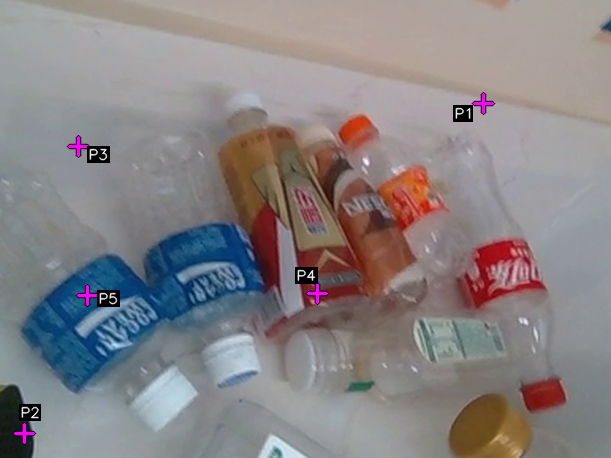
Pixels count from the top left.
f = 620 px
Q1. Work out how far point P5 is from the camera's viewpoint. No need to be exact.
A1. 32 centimetres

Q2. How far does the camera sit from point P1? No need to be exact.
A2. 69 centimetres

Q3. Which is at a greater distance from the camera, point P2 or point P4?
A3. Point P4

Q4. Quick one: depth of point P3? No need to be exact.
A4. 43 centimetres

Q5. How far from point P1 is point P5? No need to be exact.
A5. 52 centimetres

